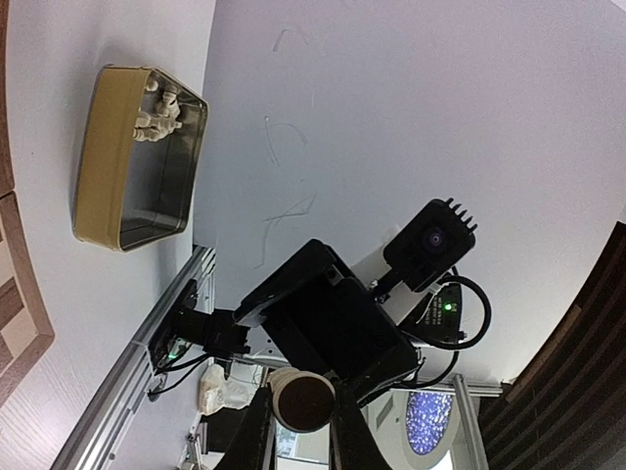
further back: the surface at 400,448 or the surface at 544,70:
surface at 400,448
measured depth of the surface at 28,211 (cm):
20.8
the surface at 514,122 depth value (cm):
52.1
depth at the surface at 412,101 (cm):
53.3
the surface at 234,241 z-depth (cm):
69.7
distance camera to the surface at 329,376 (cm):
20.0
